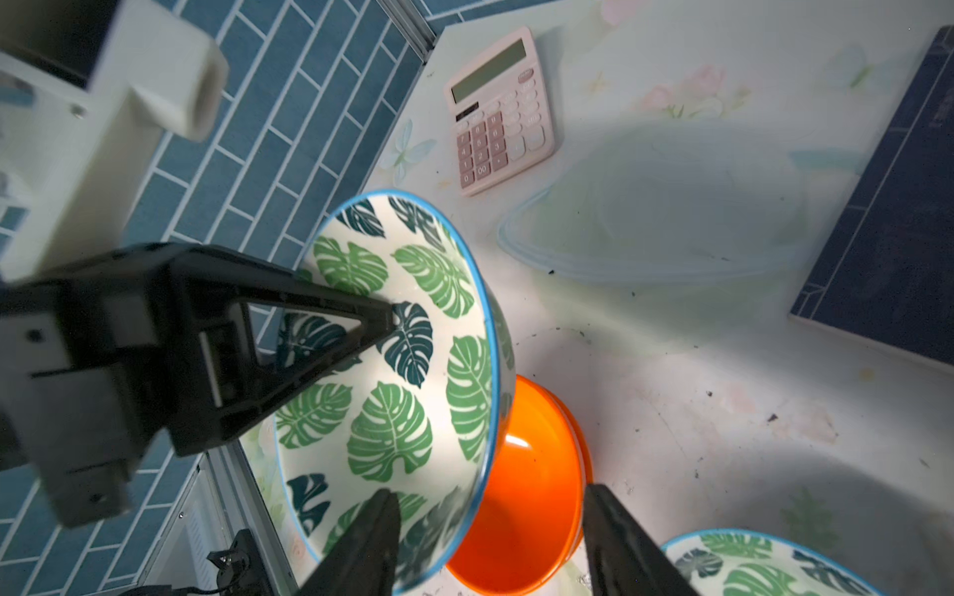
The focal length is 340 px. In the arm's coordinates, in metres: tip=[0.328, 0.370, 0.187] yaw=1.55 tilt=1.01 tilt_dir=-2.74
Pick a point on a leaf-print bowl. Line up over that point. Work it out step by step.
Leaf-print bowl: at (399, 423)
Spot straight below the gripper: (483, 500)
Error right in the picture ~ -0.071 m
Error up in the picture ~ 0.026 m
Picture right, in the arm's axes = (cos(yaw), sin(yaw)) = (cos(1.55), sin(1.55)) = (0.021, 1.000)
Picture up, in the arm's axes = (-sin(yaw), cos(yaw)) = (-1.000, 0.021)
Move = error right * picture right + error up * picture up = -0.071 * (0.021, 1.000) + 0.026 * (-1.000, 0.021) = (-0.027, -0.070) m
Target = tip + move = (0.328, 0.370) + (-0.027, -0.070) = (0.301, 0.300) m
Distance to move = sqrt((-0.027)**2 + (-0.070)**2) = 0.075 m
Lined up already (within 0.02 m)? 0.075 >= 0.02, so no
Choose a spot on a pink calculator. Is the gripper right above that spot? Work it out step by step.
Pink calculator: at (498, 104)
Spot straight below the gripper: (483, 500)
Error right in the picture ~ -0.069 m, ignoring height (the point only appears right of the landing spot because of the viewpoint)
Error up in the picture ~ 0.355 m
Picture right, in the arm's axes = (cos(yaw), sin(yaw)) = (cos(1.55), sin(1.55)) = (0.021, 1.000)
Picture up, in the arm's axes = (-sin(yaw), cos(yaw)) = (-1.000, 0.021)
Move = error right * picture right + error up * picture up = -0.069 * (0.021, 1.000) + 0.355 * (-1.000, 0.021) = (-0.356, -0.062) m
Target = tip + move = (0.328, 0.370) + (-0.356, -0.062) = (-0.028, 0.308) m
Distance to move = sqrt((-0.356)**2 + (-0.062)**2) = 0.361 m
Lined up (within 0.02 m)? 0.361 >= 0.02, so no
